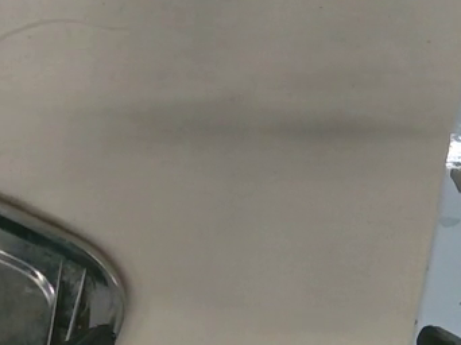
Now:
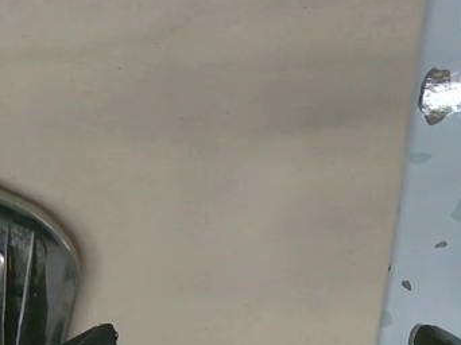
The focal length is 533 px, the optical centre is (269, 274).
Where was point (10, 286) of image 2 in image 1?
[57, 317]
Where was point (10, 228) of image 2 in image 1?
[63, 264]
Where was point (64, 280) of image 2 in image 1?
[107, 314]
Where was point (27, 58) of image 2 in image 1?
[99, 116]
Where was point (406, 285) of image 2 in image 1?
hidden
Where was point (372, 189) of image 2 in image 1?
[404, 248]
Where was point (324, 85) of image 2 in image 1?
[365, 153]
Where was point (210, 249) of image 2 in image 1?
[249, 295]
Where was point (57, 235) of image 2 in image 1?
[106, 271]
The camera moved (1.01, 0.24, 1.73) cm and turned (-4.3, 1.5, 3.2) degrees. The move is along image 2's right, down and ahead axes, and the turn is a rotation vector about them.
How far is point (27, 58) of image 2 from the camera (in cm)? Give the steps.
Match in image 1: (99, 116)
Lens distortion: small
Without the rotation = (99, 116) rotated by (4.3, -1.5, -3.2) degrees = (69, 80)
Parallax in x = 69 − 27 = 42 px
Pixels from centre = 69 − 269 = -200 px
Depth = (focal length × move right − pixels from centre × move ahead) ÷ parallax = (533 × 1.01 − (-200) × 1.73) ÷ 42 = (538.33 − (-346)) ÷ 42 = 884.33 ÷ 42 = 21.1 cm
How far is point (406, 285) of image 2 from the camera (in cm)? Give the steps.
Match in image 1: hidden, so can't triangulate
Depth ≈ 24.6 cm
